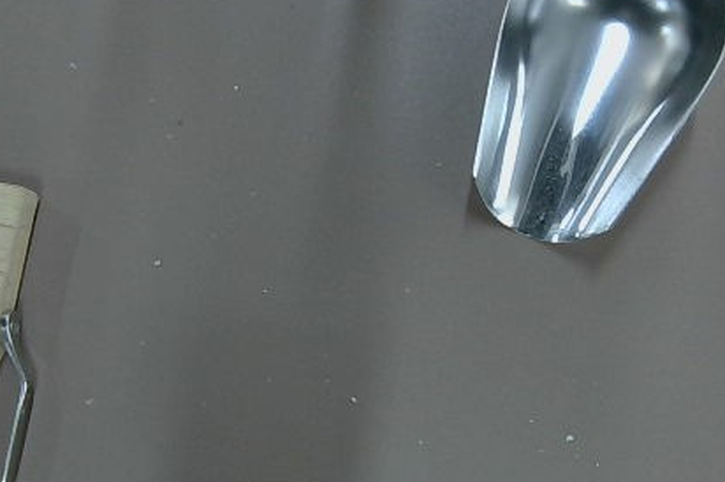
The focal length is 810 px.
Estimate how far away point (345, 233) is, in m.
0.396
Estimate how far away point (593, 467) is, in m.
0.377
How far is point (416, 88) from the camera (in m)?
0.401
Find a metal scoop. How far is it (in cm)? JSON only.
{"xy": [611, 44], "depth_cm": 37.0}
